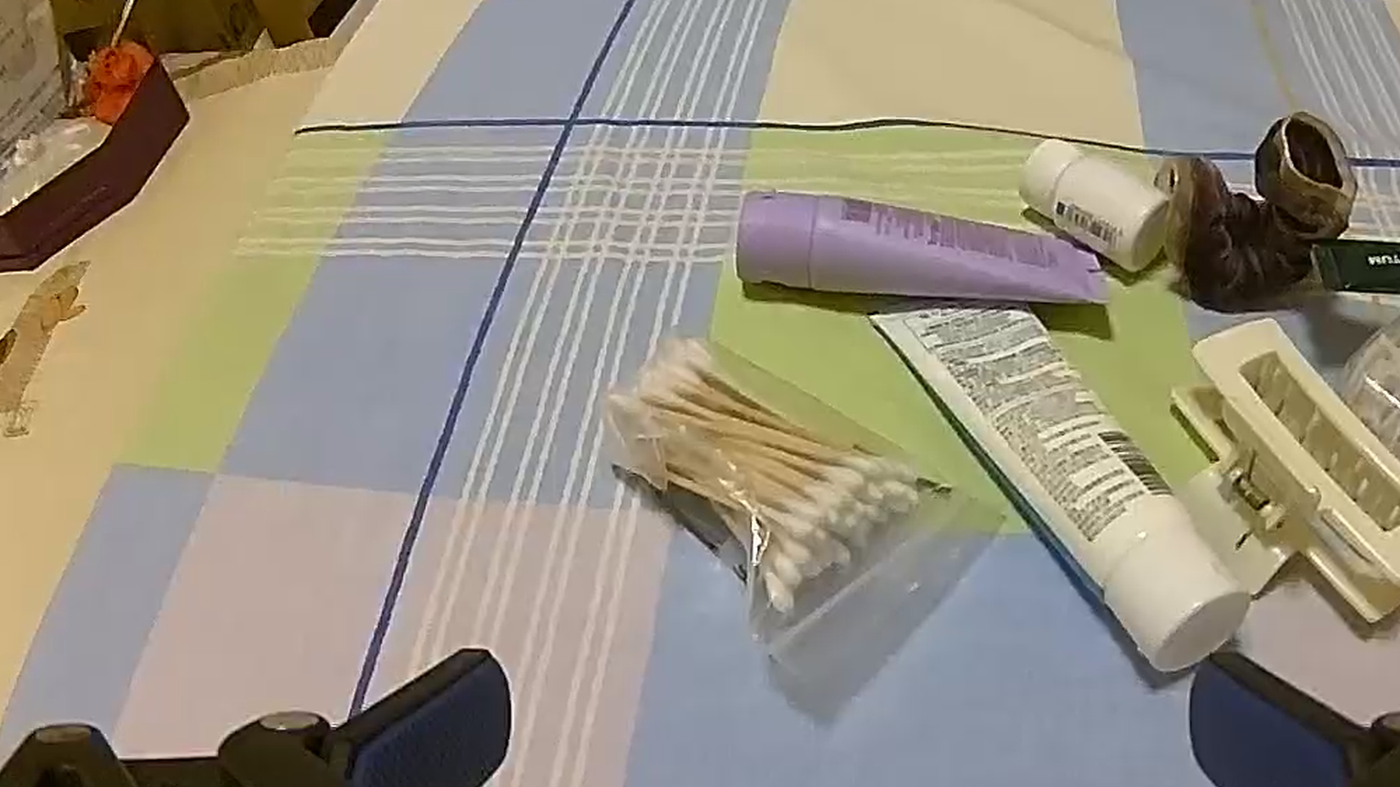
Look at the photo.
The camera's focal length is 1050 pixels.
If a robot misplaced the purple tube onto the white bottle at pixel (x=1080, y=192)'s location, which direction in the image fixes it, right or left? Left
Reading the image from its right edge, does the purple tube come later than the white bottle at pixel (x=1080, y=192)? Yes
